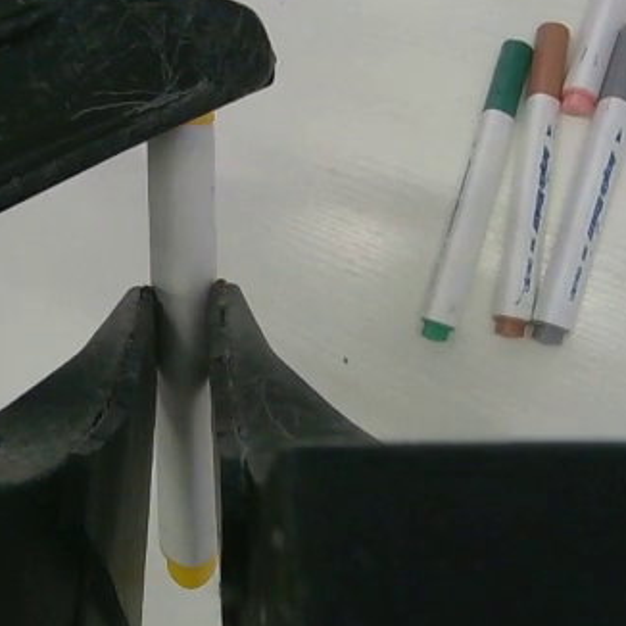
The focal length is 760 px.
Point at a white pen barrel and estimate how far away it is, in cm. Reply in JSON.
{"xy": [540, 114], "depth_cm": 28.5}
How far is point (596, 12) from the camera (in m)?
0.283
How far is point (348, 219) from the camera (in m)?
0.323
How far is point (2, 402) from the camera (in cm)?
39.6
